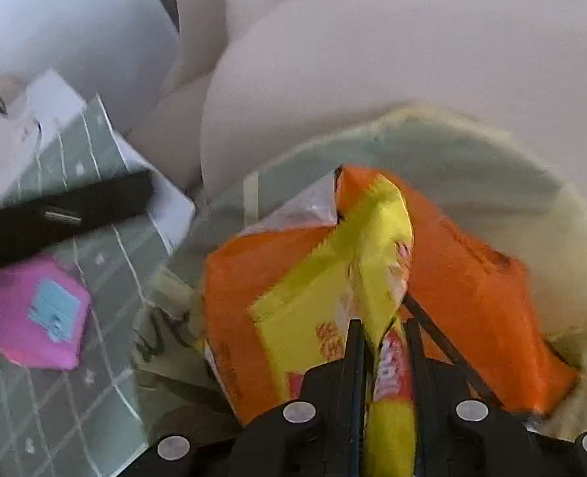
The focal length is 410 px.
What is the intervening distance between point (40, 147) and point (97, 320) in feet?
1.562

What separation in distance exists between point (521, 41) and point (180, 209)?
263 millimetres

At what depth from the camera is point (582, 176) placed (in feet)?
0.525

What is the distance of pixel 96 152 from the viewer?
45.8 centimetres

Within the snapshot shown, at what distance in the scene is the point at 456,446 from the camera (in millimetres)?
67

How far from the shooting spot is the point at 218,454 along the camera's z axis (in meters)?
0.076

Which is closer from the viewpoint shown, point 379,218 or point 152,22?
point 379,218

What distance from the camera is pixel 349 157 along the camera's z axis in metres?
0.227

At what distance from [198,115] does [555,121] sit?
104.7 cm

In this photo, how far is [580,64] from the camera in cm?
14.2

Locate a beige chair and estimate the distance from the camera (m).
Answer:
(512, 66), 0.166 m

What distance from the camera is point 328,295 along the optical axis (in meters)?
0.138

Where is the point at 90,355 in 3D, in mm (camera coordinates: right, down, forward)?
(-156, 86, 271)

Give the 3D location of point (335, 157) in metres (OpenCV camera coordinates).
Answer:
(0.023, -0.046, 0.229)

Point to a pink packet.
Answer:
(20, 317)

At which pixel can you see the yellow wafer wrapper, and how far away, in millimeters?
(380,290), 105 millimeters

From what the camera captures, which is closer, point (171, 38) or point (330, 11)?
point (330, 11)

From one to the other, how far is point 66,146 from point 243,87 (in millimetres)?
407

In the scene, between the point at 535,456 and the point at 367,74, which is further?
the point at 367,74

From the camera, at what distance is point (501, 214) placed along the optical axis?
0.180 m
